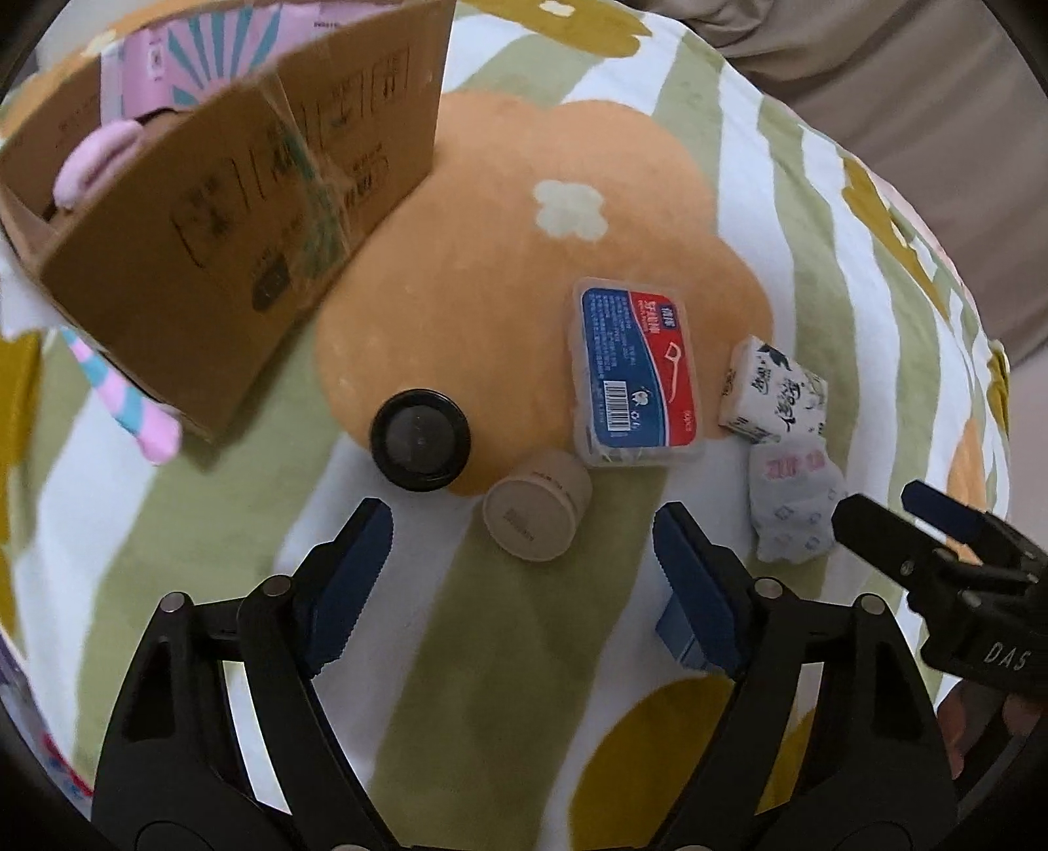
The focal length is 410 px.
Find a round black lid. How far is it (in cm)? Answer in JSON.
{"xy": [420, 433], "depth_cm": 14.9}
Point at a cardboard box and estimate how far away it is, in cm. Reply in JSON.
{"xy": [285, 146], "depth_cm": 8.6}
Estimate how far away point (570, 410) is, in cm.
16.9
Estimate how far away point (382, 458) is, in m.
0.14
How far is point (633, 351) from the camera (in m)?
0.16
